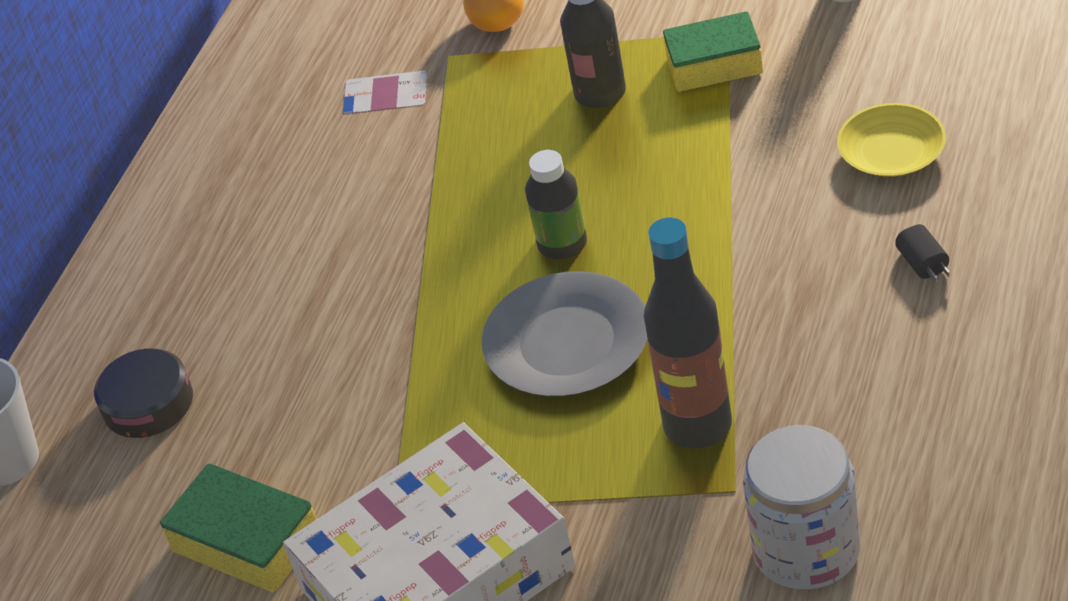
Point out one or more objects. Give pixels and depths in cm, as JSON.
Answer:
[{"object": "bottle", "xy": [685, 344], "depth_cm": 177.9}, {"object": "can", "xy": [143, 393], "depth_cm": 197.4}]

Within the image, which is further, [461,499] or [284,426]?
[284,426]

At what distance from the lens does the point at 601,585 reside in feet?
5.87

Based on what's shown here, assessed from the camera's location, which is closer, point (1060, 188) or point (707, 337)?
point (707, 337)

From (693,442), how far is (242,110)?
0.69 m

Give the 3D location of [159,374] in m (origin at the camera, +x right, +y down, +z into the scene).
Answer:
(-0.339, 0.067, 1.987)

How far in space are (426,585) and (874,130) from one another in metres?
0.68

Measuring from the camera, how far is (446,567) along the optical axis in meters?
1.74

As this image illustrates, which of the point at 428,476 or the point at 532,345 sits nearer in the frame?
the point at 428,476

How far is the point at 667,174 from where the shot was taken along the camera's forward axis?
2116 millimetres

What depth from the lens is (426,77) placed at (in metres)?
2.28

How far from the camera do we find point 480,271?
206.3 centimetres

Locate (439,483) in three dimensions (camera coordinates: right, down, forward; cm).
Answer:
(-7.8, 15.0, 180.2)

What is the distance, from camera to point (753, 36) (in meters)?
2.18

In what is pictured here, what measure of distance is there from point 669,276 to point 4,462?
631 mm

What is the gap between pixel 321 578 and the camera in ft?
5.75

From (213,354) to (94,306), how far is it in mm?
150

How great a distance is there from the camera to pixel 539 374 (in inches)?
76.85
